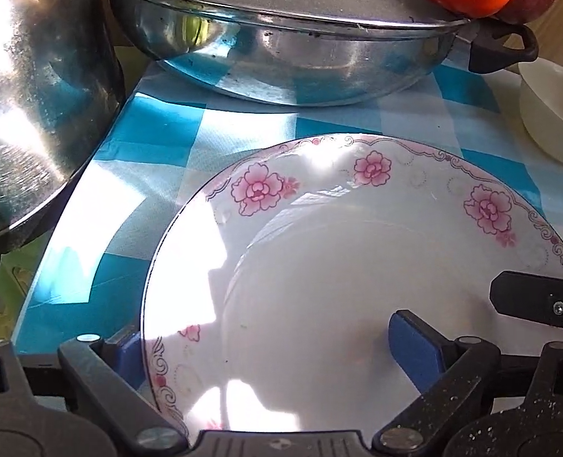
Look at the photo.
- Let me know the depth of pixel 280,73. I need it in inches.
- ~8.1 in
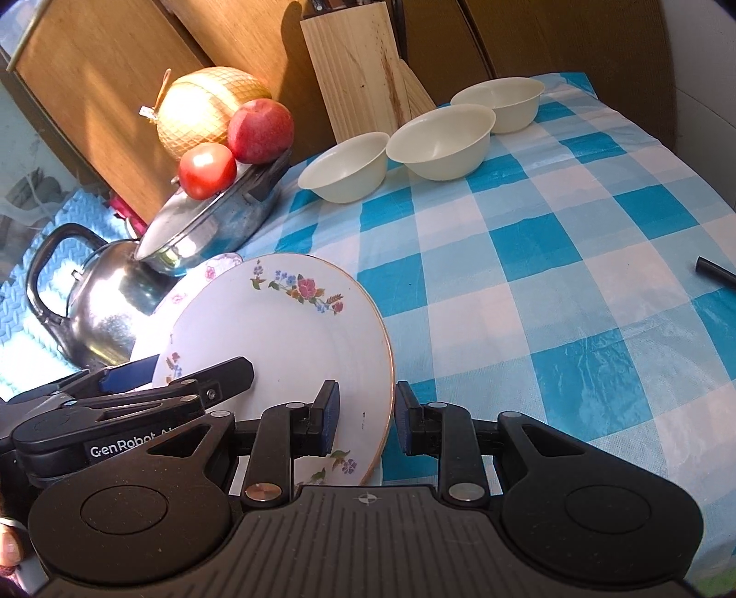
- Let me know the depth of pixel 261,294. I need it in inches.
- ~7.4 in
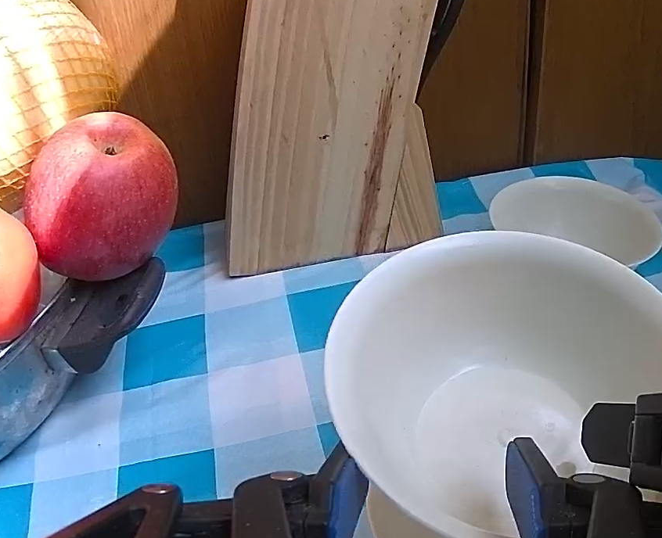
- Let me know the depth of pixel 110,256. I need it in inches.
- ~10.7 in
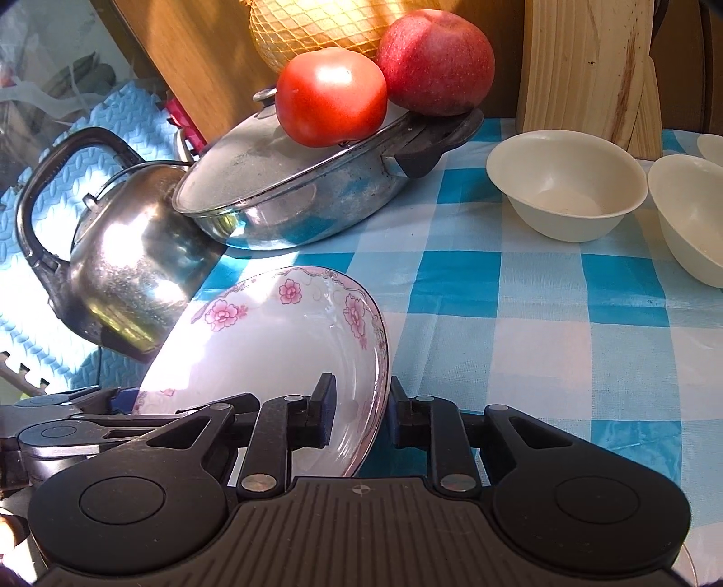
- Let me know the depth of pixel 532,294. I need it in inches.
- ~7.2 in
